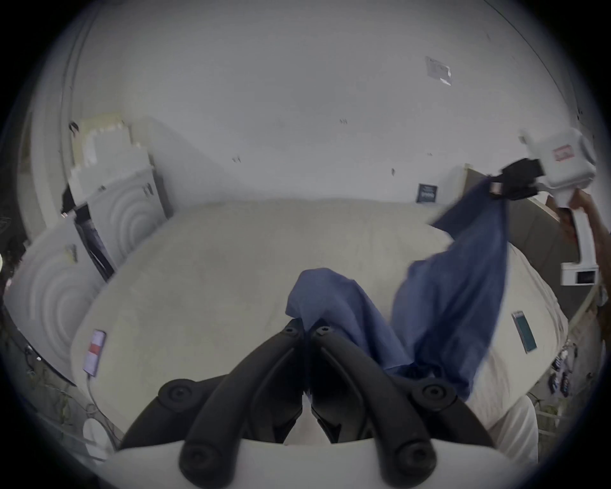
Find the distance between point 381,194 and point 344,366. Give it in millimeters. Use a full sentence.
From point 381,194 to point 344,366 it is 1211 mm.
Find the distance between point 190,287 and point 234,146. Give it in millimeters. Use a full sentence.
From point 190,287 to point 234,146 it is 864 mm.
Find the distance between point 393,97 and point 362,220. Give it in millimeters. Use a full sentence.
From point 393,97 to point 362,220 it is 803 mm.
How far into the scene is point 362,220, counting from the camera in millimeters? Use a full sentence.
The depth of point 362,220 is 813 mm.
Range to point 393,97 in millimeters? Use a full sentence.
The camera is separated from point 393,97 by 753 mm.
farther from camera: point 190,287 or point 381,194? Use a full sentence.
Checking point 190,287 against point 381,194, the farther from the camera turns out to be point 381,194.
